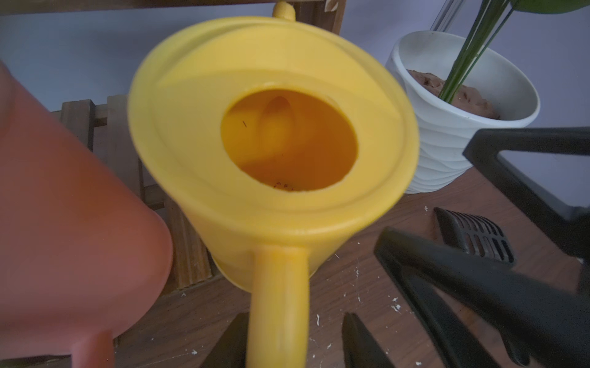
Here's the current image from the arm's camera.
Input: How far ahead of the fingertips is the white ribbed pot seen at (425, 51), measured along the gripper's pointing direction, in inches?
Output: About 12.9 in.
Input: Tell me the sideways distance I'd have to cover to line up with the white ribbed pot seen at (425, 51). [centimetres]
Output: Looks like 20.9 cm to the right.
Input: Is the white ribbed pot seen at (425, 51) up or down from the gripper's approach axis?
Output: Move the gripper up.
